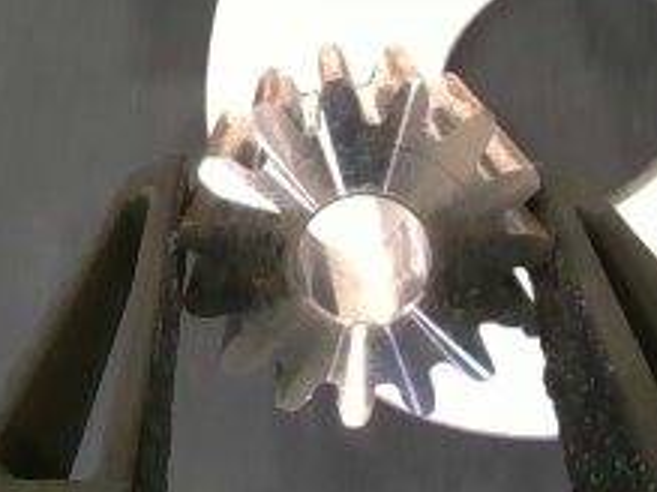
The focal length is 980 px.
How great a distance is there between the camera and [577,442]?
0.103 metres

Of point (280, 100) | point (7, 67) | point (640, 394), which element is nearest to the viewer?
point (640, 394)

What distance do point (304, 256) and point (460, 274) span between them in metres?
0.018

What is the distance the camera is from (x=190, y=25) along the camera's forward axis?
0.185 m

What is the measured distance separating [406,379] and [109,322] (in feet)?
0.125

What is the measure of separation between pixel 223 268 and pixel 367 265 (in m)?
0.017

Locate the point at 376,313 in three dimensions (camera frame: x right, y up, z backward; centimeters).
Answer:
(0.5, -0.8, -11.6)

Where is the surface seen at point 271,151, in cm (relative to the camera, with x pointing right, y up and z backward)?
(-0.7, 1.1, -11.1)

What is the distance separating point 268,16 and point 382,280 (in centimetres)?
8.4

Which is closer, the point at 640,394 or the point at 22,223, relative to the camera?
the point at 640,394

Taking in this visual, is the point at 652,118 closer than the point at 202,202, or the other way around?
the point at 202,202

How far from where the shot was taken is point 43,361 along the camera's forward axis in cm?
8.8

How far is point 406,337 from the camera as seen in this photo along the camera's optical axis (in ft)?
0.382

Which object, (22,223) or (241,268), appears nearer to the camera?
(241,268)

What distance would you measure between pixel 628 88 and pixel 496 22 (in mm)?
30

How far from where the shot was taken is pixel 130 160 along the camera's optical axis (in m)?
0.192

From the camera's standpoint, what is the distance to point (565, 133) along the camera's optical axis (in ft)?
0.643

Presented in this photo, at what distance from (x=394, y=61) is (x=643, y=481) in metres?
0.059

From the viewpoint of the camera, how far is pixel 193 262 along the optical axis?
0.115 metres

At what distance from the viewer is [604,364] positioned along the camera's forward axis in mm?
94

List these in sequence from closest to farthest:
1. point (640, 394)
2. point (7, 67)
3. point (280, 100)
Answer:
point (640, 394) < point (280, 100) < point (7, 67)

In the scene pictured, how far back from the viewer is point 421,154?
0.365 feet

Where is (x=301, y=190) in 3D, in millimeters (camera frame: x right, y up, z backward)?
(-3, 6, -112)
